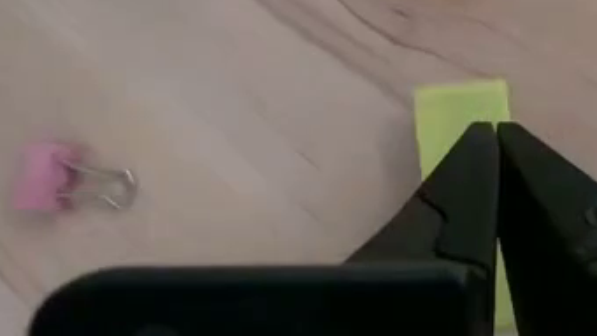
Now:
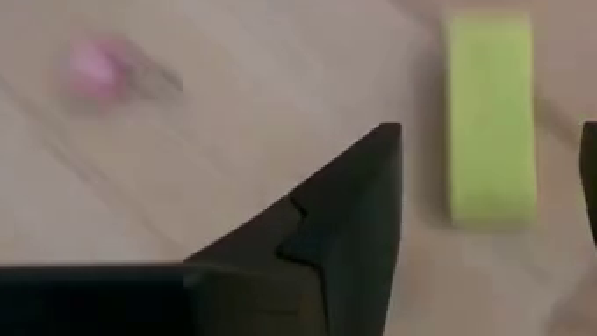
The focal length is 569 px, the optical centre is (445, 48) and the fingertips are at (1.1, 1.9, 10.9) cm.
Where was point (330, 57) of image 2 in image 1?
[295, 142]
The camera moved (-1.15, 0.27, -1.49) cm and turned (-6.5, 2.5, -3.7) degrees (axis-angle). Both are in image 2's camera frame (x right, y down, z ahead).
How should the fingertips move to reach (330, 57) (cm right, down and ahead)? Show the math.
Same point in image 1: (295, 142)
Lens distortion: small
Without the rotation = (295, 142) rotated by (6.5, -2.5, 3.7) degrees = (266, 67)
Parallax in x = 266 − 330 = -64 px
Pixels from centre = 266 − 445 = -179 px
Depth = (focal length × move right − pixels from centre × move ahead) / parallax = (569 × (-1.15) − (-179) × (-1.49)) / (-64) = (-654.35 − 266.71) / (-64) = -921.06 / (-64) = 14.4 cm
Right of the camera = (x − centre x) × depth / focal length = (330 − 445) × 14.4 / 569 = -2.9 cm
Down from the camera = (y − centre y) × depth / focal length = (57 − 48) × 14.4 / 569 = 0.2 cm
Offset = (right, down, depth) − fingertips = (-2.9, 0.2, 14.4) − (1.1, 1.9, 10.9) = (-4.0, -1.7, 3.5) cm
Is that point where the fingertips would close? no
